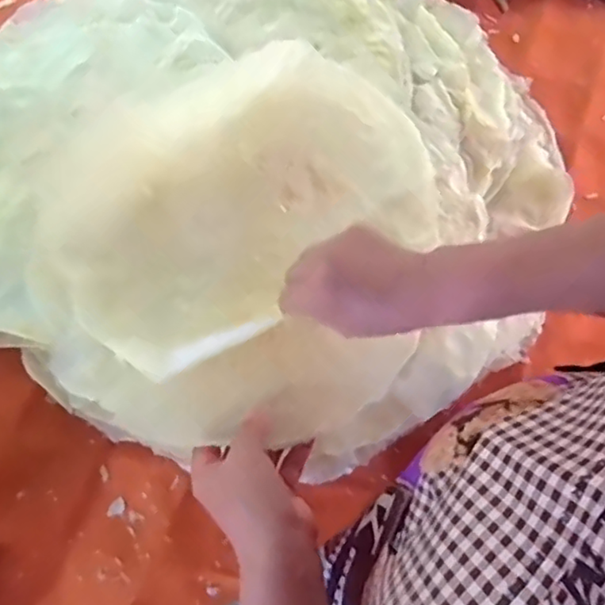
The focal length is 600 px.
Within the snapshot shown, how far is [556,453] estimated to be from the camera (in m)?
0.27

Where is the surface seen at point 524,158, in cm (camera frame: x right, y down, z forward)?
(23.7, -15.4, 64.0)

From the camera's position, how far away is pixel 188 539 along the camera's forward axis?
520 millimetres

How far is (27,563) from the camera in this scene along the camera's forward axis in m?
0.51

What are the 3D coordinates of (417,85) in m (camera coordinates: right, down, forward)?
(0.127, -0.240, 0.654)

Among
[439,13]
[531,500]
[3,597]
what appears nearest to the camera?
[531,500]

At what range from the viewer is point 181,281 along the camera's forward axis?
1.779ft

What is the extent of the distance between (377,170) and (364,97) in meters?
0.08

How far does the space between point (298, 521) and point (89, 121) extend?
43.8 cm

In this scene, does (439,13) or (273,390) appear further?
(439,13)

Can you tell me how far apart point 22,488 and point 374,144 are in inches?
18.20

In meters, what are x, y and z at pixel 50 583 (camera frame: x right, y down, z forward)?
(-0.211, 0.234, 0.501)

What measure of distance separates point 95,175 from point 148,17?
0.22m

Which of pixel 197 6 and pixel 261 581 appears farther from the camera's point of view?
pixel 197 6

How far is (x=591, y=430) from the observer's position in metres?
0.27

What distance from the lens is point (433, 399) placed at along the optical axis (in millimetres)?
532

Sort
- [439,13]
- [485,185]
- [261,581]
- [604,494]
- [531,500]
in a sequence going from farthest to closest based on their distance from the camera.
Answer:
1. [439,13]
2. [485,185]
3. [261,581]
4. [531,500]
5. [604,494]

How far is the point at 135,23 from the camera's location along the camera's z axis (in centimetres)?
65.3

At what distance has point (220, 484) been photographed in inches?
16.95

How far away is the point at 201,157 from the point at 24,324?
9.02 inches

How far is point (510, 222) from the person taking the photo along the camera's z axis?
2.051ft

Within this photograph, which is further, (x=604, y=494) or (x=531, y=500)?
(x=531, y=500)

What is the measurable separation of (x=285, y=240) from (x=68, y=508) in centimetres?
30.7
